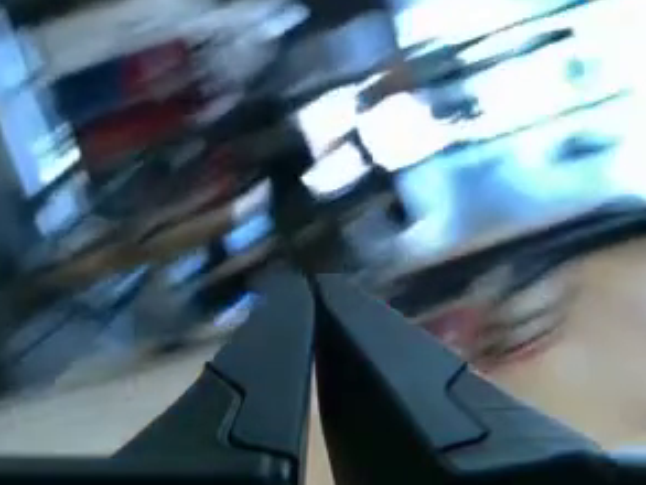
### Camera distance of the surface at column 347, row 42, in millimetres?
3293 mm.

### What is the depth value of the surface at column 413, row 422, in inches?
2.6 in.

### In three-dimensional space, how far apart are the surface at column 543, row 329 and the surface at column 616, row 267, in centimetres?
15.9 cm.

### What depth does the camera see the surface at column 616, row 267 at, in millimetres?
780 mm.

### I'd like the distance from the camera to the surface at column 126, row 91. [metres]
3.131 m.

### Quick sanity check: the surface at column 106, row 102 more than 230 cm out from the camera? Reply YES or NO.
YES.

